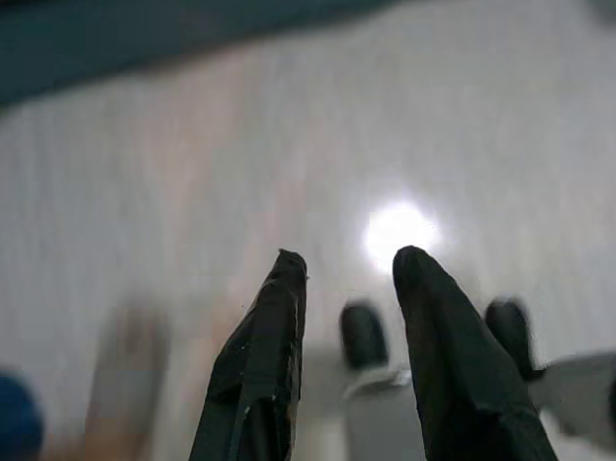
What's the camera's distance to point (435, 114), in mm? 698 mm
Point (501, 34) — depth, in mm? 808 mm
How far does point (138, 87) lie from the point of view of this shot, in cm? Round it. 83 cm
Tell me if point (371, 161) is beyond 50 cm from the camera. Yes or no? yes
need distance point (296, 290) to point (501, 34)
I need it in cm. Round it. 92 cm
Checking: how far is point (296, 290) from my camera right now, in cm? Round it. 9 cm
